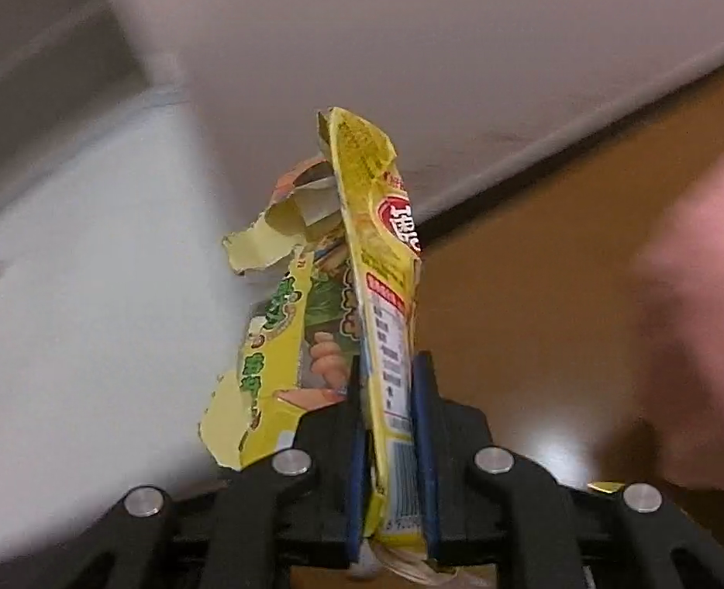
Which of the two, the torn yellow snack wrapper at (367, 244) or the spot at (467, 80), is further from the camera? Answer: the spot at (467, 80)
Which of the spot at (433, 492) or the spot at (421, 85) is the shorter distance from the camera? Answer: the spot at (433, 492)
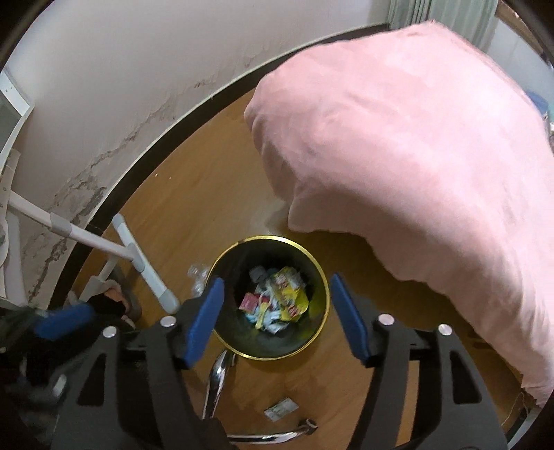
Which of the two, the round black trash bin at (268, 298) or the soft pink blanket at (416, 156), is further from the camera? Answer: the round black trash bin
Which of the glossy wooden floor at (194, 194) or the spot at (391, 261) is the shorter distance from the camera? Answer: the spot at (391, 261)
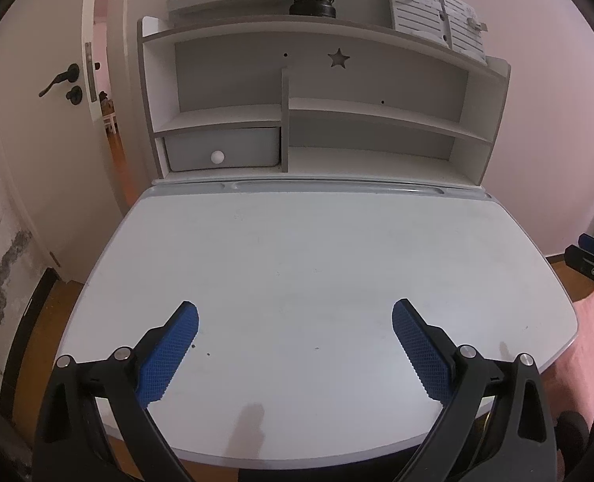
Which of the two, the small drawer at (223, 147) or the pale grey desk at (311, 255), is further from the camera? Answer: the small drawer
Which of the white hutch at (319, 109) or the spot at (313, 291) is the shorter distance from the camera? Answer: the spot at (313, 291)
